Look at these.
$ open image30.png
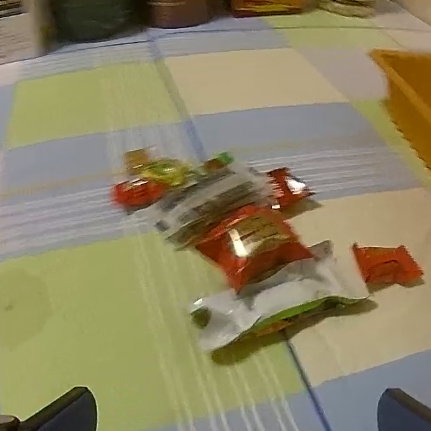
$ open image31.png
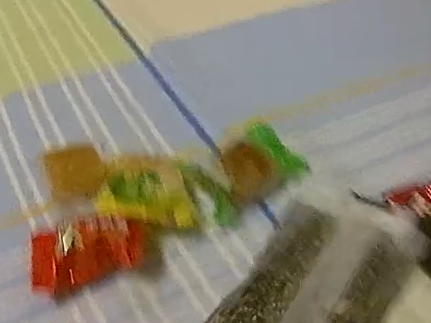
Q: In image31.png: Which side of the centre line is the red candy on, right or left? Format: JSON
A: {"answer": "left"}
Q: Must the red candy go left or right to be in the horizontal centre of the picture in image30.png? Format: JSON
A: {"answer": "left"}
